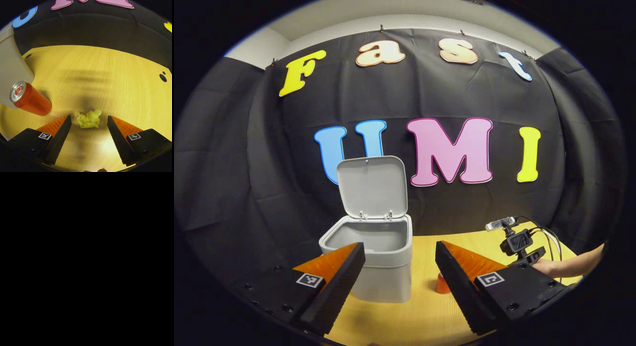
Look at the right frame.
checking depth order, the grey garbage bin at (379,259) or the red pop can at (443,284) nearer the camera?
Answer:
the grey garbage bin
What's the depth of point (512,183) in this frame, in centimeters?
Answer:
approximately 59.5 centimeters
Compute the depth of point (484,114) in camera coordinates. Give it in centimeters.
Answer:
approximately 53.3 centimeters
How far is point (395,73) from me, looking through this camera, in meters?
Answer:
approximately 0.529 meters
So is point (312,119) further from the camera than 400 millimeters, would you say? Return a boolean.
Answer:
true
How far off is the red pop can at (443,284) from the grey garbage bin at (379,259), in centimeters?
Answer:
approximately 27.4 centimeters
